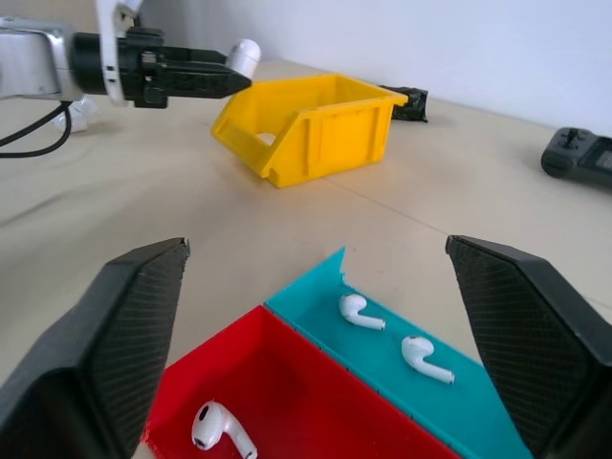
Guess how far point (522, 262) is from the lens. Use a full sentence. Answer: Point (522, 262) lies at roughly 7.3 centimetres from the camera.
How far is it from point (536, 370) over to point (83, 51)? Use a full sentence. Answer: Point (536, 370) and point (83, 51) are 34.4 centimetres apart.
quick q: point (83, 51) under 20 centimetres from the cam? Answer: no
